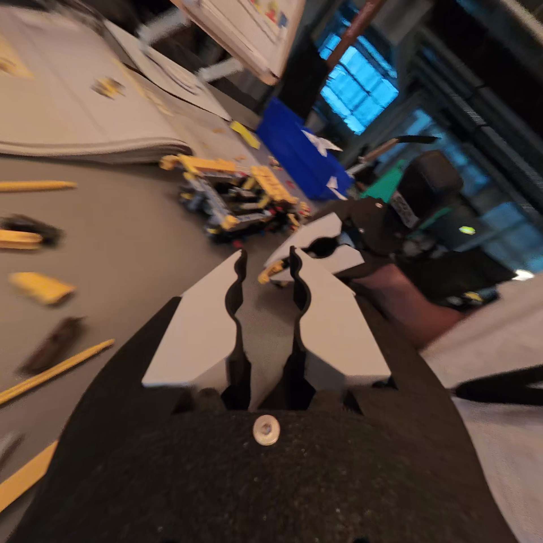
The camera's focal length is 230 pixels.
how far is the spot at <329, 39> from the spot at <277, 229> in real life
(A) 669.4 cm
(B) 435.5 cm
(A) 669.4 cm
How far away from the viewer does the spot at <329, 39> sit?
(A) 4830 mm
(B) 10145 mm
(A) 4830 mm
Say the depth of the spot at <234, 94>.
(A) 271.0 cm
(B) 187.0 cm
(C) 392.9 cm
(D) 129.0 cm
(C) 392.9 cm
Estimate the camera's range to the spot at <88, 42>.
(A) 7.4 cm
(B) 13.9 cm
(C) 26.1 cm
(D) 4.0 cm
(C) 26.1 cm
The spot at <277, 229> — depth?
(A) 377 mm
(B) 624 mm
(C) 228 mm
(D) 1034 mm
(A) 377 mm
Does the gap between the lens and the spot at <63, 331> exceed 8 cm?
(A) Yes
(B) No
(A) Yes
